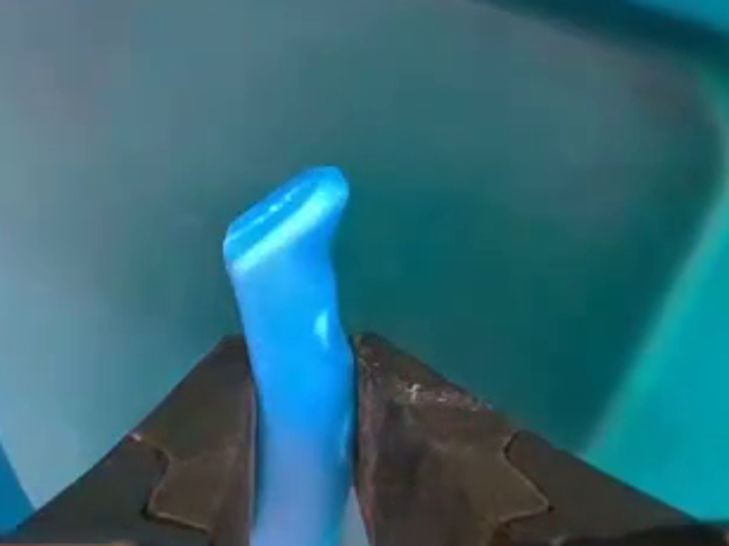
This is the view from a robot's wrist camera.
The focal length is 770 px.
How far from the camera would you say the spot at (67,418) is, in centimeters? Somewhere near 13.3 cm.
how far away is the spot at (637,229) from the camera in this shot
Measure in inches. 4.7 in.
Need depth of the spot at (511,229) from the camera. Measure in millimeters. Maybe 121 mm.
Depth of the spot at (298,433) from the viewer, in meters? The depth is 0.102 m.
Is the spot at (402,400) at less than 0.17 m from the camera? yep
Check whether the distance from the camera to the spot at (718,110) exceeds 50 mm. yep
